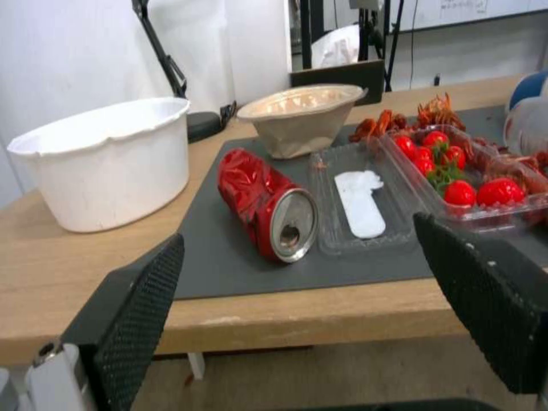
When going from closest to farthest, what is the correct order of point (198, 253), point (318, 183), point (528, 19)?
point (198, 253), point (318, 183), point (528, 19)

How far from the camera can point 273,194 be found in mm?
258

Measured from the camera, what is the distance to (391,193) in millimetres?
315

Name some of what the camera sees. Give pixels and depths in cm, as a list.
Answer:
- shallow beige bowl (302,116): 41.4 cm
- crushed red can (267,204): 25.2 cm

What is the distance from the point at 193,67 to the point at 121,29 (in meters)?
0.203

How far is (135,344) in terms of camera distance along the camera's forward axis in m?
0.086

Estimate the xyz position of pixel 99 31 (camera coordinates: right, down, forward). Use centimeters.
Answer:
(-47.7, -36.5, 75.7)

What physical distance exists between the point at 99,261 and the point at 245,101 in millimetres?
543

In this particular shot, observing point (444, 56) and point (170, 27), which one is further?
point (444, 56)

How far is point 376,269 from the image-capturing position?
23.9cm

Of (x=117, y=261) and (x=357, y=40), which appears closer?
(x=117, y=261)

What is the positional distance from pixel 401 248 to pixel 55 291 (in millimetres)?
347

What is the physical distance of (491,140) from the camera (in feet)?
1.402

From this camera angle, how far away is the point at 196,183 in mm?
450

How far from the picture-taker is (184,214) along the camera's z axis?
37.5 centimetres

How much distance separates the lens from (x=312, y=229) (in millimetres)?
264

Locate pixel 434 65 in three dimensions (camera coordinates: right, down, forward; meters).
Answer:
(1.535, -1.018, 2.628)

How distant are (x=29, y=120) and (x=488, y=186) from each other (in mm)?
1128
